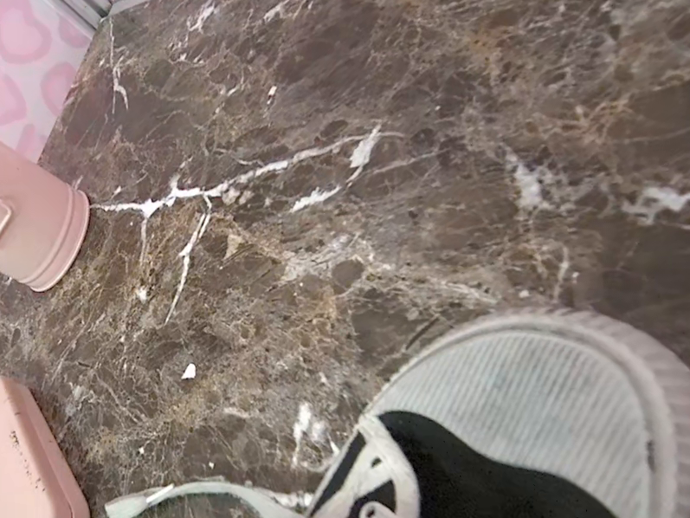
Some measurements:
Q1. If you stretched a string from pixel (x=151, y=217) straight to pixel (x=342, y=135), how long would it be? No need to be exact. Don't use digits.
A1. fifteen centimetres

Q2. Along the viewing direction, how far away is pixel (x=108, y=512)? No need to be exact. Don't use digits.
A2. thirty centimetres

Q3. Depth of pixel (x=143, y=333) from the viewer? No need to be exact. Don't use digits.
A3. thirty-five centimetres

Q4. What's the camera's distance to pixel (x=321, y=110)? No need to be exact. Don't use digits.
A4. thirty-five centimetres

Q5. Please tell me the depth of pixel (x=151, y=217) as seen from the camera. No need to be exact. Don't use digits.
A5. forty centimetres

